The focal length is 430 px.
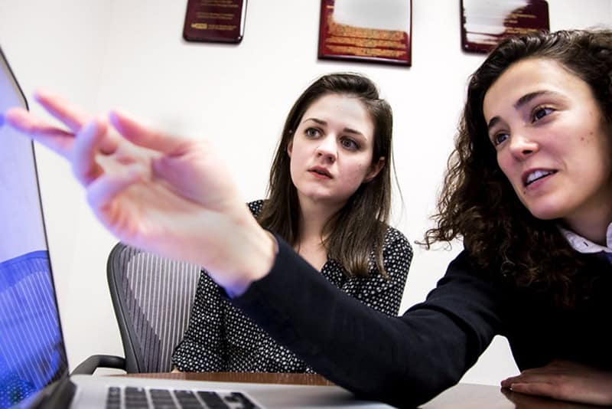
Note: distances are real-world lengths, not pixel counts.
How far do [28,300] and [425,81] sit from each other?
4.75 feet

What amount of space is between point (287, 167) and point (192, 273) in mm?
364

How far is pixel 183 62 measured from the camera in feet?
5.05

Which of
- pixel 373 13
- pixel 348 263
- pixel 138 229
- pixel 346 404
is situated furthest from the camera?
pixel 373 13

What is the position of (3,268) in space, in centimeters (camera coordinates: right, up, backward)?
(-23, -5, -33)

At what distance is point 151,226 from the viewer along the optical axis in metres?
0.31

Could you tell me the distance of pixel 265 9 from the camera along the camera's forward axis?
1.58 m

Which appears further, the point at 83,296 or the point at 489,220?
the point at 83,296

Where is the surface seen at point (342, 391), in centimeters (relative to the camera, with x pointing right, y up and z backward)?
(4, -18, -43)

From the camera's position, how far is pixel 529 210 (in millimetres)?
683

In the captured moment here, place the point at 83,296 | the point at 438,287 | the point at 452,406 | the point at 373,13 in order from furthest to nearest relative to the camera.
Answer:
the point at 373,13 > the point at 83,296 > the point at 438,287 > the point at 452,406

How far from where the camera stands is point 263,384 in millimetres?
449

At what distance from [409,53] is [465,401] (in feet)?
4.29

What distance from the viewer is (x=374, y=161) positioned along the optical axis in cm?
107

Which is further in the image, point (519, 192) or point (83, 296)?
point (83, 296)

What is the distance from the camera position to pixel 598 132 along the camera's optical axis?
65 centimetres

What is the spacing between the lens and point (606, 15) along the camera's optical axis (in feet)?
5.38

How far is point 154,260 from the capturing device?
3.45 feet

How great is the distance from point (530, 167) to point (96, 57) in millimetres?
1383

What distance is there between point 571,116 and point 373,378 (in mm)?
510

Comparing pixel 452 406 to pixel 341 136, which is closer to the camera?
pixel 452 406

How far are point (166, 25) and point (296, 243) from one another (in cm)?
103

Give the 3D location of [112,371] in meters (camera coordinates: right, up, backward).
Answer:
(-0.59, -0.51, -1.33)
